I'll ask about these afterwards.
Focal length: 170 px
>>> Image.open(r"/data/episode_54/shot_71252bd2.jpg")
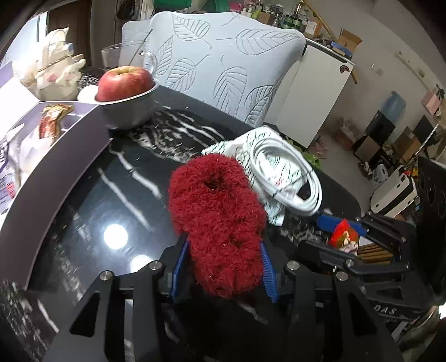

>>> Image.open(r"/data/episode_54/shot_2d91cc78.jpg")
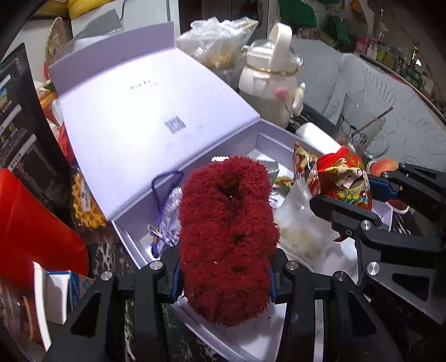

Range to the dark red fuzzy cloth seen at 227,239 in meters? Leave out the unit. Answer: 0.077
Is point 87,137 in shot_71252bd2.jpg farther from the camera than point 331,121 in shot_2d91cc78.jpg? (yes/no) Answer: no
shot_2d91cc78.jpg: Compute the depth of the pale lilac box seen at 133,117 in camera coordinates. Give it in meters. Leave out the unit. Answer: 0.145
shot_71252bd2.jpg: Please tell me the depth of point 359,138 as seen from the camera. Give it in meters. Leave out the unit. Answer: 1.506
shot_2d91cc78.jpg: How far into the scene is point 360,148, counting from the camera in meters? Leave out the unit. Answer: 0.199
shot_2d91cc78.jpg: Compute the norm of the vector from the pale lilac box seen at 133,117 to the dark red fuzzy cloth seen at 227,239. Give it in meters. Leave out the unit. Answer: 0.148
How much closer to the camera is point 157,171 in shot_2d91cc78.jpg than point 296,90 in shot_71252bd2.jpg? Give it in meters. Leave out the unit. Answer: 0.936
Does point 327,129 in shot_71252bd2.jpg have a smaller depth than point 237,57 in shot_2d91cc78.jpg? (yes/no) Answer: no
